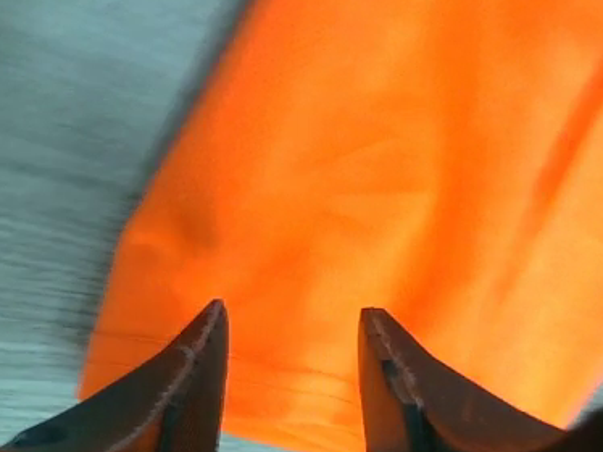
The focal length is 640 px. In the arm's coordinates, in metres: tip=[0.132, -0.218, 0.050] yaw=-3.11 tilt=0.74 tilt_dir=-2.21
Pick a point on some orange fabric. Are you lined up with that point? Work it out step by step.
Orange fabric: pixel (497, 81)
Spot straight below the gripper: (238, 279)
Gap right in the picture ≈ 0.085 m
Gap up in the picture ≈ 0.051 m
Picture right, in the arm's axes = (cos(yaw), sin(yaw)) = (cos(-3.11), sin(-3.11)) = (-1.000, -0.032)
Picture up, in the arm's axes = (-sin(yaw), cos(yaw)) = (0.032, -1.000)
Move = gap right × picture right + gap up × picture up = 0.085 × (-1.000, -0.032) + 0.051 × (0.032, -1.000) = (-0.083, -0.054) m
Target = tip + move = (0.132, -0.218) + (-0.083, -0.054) = (0.049, -0.272) m
Length of the move = √((-0.083)² + (-0.054)²) = 0.099 m
Lined up (within 0.02 m)? 0.099 ≥ 0.02, so no
